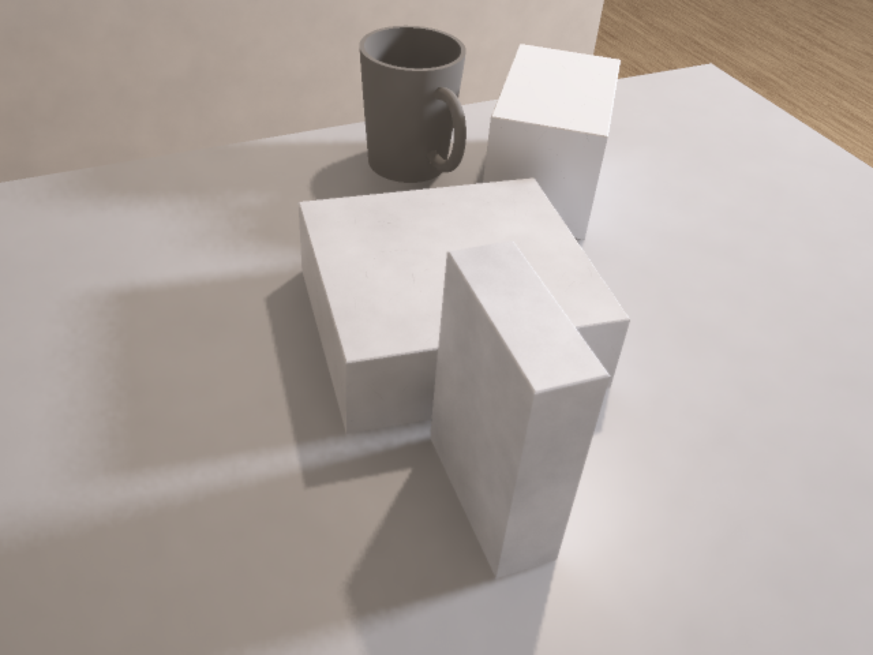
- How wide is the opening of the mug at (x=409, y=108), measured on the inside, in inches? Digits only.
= 3.0
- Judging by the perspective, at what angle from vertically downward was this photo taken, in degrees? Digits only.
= 48
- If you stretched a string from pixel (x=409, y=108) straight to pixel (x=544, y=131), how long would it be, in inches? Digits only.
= 4.5
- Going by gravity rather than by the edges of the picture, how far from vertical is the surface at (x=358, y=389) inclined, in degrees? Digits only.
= 0
